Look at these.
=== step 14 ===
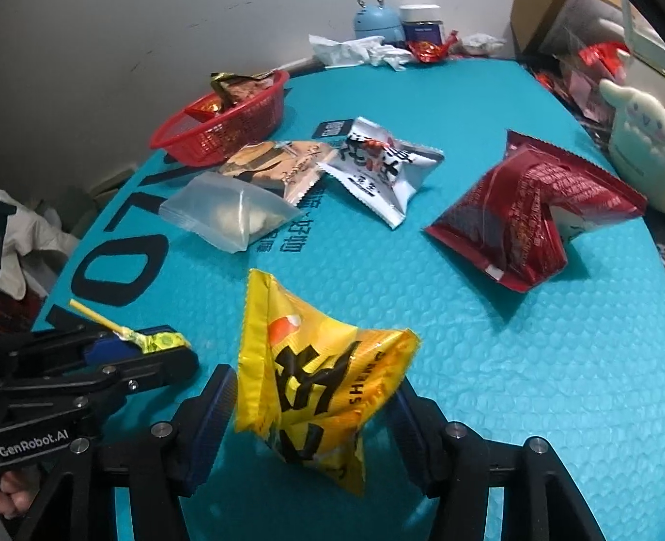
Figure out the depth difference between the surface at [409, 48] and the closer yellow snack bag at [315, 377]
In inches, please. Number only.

10.6

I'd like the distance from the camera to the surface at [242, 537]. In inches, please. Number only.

3.5

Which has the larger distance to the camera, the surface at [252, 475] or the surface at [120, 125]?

surface at [120, 125]

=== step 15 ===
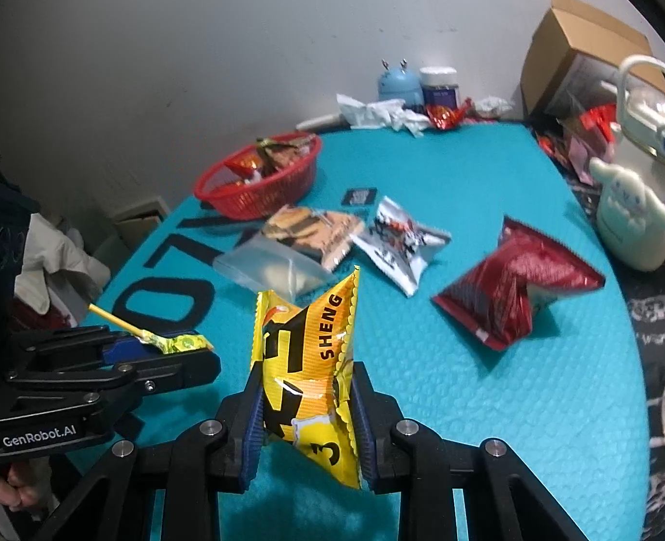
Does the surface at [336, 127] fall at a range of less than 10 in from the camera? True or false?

False.

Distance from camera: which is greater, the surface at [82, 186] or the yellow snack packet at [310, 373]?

surface at [82, 186]

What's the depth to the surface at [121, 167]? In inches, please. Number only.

31.9

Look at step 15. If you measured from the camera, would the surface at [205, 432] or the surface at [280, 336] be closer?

surface at [205, 432]

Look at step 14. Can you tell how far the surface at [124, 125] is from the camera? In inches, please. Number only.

25.5

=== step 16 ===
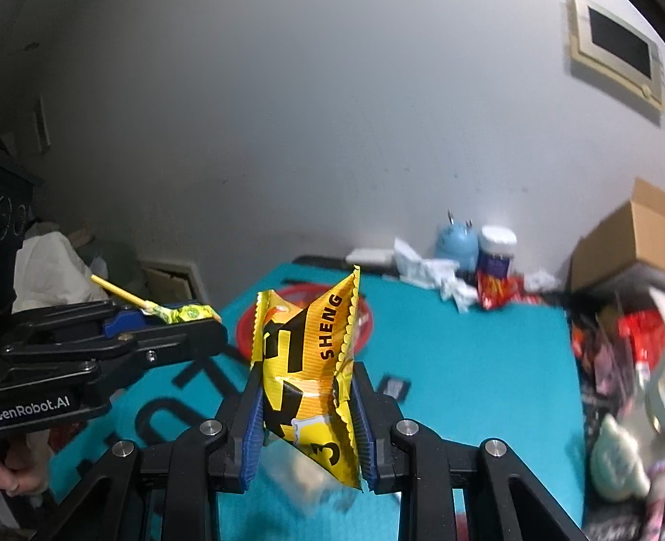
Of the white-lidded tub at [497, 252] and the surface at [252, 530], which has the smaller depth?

surface at [252, 530]

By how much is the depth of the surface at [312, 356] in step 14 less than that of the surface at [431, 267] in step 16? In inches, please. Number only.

16.5

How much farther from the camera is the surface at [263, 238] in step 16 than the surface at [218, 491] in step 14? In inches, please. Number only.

26.1

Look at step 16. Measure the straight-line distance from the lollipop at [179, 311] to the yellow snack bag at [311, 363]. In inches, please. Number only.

3.2

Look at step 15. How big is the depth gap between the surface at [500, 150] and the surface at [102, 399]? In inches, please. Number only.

10.8

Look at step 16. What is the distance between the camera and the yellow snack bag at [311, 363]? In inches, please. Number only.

3.7

